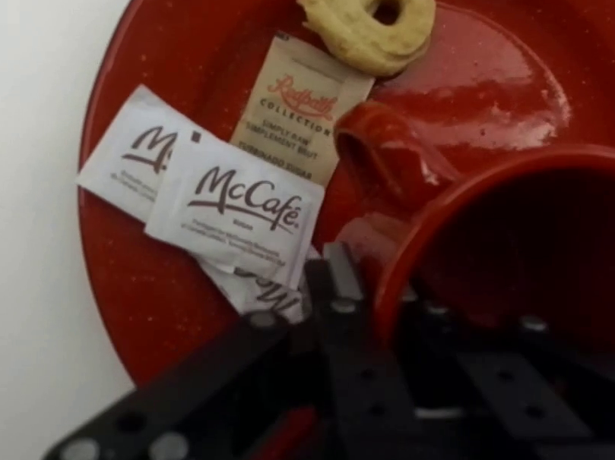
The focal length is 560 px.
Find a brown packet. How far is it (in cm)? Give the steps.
Position in the image: (309, 88)
Endpoints: (276, 164), (326, 54)
Apparent size = √((326 − 276)² + (164 − 54)²) = 121 px
Physical size ≈ 4.7 cm
Distance from the camera = focal length × physical size ÷ apparent size = 560 × 4.7 ÷ 121 = 21.8 cm
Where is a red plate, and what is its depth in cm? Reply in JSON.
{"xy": [573, 58], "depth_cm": 22.9}
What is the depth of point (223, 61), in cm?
20.8
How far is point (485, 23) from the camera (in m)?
0.227
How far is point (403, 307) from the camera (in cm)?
13.4
